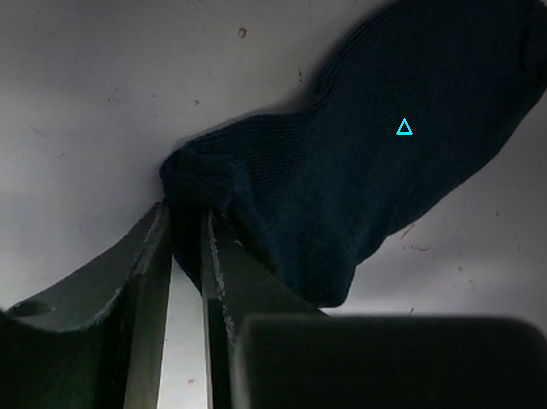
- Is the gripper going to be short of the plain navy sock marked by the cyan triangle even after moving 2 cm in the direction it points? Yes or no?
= Yes
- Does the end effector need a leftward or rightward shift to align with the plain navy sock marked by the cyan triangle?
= right
